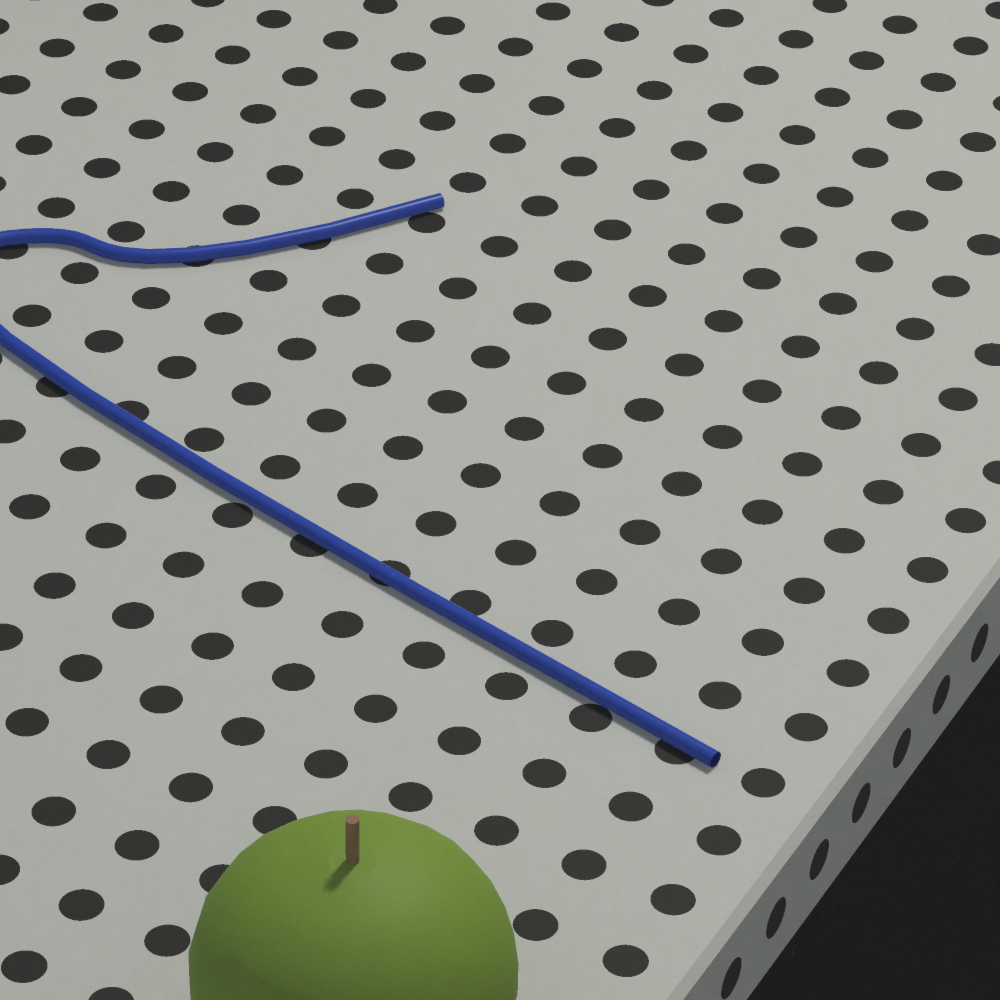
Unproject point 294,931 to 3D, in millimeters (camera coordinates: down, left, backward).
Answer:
(77, 37, -773)

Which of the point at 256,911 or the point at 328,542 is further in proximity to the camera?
the point at 328,542

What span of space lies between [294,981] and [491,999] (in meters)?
0.04

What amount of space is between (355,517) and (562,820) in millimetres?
108

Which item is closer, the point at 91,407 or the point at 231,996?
the point at 231,996

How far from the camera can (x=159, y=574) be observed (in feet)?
3.07

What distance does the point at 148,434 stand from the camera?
96.9 cm

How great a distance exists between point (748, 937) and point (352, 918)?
0.389ft

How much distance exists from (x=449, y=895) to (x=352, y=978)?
0.03m

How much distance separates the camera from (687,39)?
111.0 centimetres

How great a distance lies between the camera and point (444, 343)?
3.292 feet

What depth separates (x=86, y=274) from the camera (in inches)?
40.27

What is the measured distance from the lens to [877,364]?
1000mm

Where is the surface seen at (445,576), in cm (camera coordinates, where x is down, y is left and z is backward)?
(1.7, 1.2, -93.6)

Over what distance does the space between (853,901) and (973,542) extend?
64.3 centimetres

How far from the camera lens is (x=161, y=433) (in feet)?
3.18

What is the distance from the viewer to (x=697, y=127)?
1077 mm

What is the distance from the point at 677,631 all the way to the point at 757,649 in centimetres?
1.8

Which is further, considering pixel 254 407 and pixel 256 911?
pixel 254 407

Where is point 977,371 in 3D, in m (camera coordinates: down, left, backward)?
(-0.030, -0.111, -0.998)

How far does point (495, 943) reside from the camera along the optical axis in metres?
0.79
